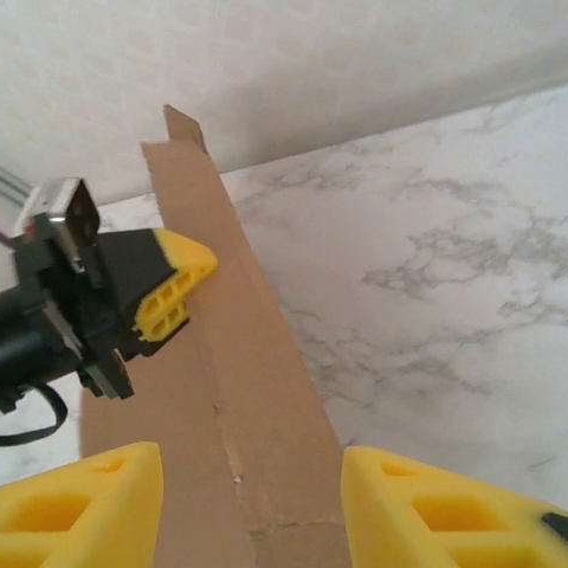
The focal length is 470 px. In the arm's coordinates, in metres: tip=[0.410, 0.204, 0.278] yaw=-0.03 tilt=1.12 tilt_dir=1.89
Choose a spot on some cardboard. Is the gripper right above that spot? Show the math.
Cardboard: at (227, 401)
Spot straight below the gripper: (514, 549)
Error right in the image ≈ -0.074 m
Error up in the image ≈ 0.052 m
Image right, in the arm's axes = (cos(yaw), sin(yaw)) = (cos(-0.03), sin(-0.03)) = (1.000, -0.030)
Image up, in the arm's axes = (-sin(yaw), cos(yaw)) = (0.030, 1.000)
Move = error right × image right + error up × image up = -0.074 × (1.000, -0.030) + 0.052 × (0.030, 1.000) = (-0.072, 0.054) m
New position = tip + move = (0.410, 0.204) + (-0.072, 0.054) = (0.338, 0.258) m
Length of the move = √((-0.072)² + 0.054²) = 0.090 m
Lined up (within 0.02 m)? 0.090 ≥ 0.02, so no
